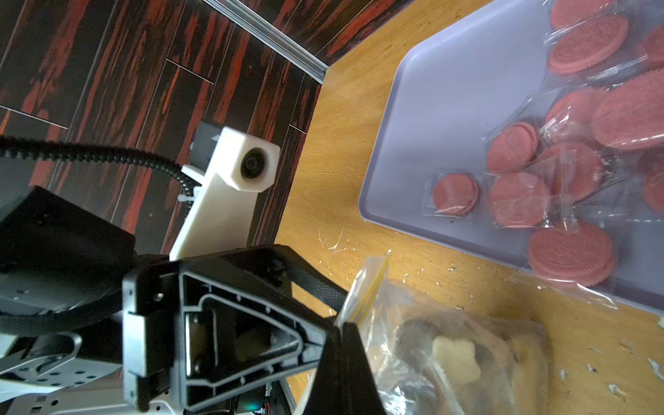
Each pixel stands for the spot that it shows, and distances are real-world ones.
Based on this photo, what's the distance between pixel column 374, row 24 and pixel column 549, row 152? roughly 0.521 m
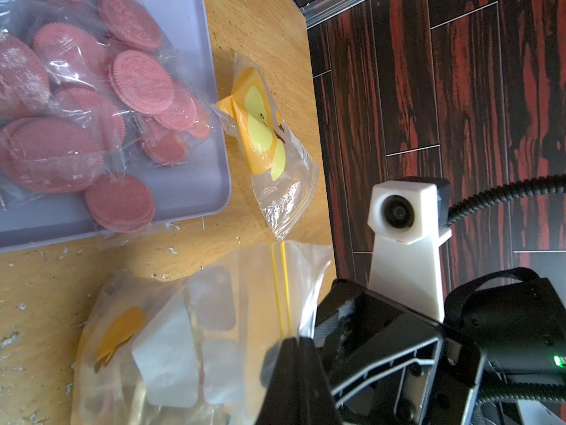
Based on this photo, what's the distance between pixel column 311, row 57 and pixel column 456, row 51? roughly 0.323 m
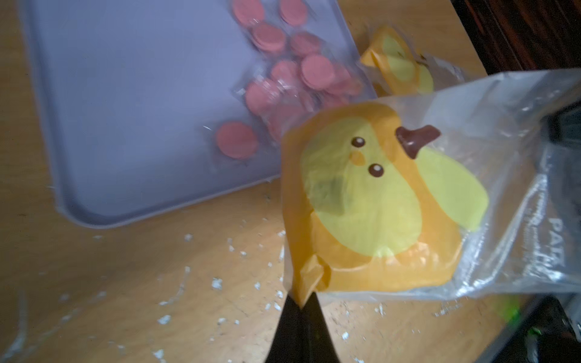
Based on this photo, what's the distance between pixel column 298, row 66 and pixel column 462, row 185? roughly 0.232 m
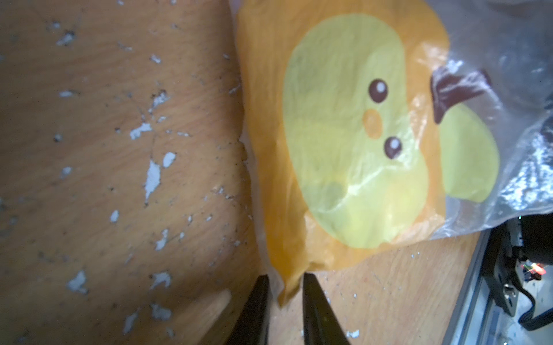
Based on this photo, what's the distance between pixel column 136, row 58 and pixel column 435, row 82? roughly 0.123 m
